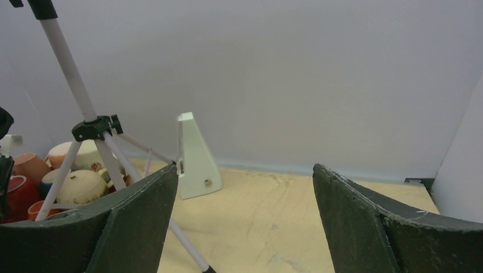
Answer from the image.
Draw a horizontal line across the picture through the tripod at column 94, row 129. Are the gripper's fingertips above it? No.
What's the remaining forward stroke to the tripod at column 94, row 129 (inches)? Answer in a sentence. In the pointing direction, the distance still to close between the jaws and the tripod at column 94, row 129 is 7.8 in.
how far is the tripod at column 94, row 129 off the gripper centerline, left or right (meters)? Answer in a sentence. Measured sideways from the fingers, the position of the tripod at column 94, row 129 is 0.238 m left.
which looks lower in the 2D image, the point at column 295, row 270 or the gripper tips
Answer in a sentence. In the 2D image, the point at column 295, row 270 appears lower than the gripper tips.
